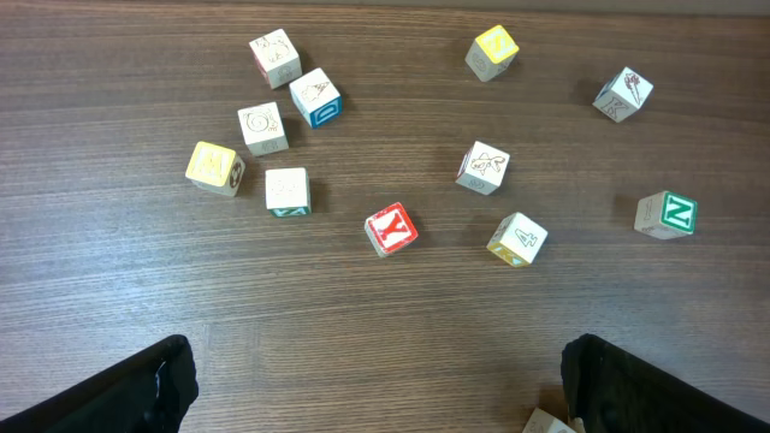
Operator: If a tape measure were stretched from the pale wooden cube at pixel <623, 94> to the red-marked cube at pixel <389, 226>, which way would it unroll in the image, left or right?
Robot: left
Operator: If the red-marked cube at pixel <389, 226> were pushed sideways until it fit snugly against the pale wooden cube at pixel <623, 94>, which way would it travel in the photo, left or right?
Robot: right
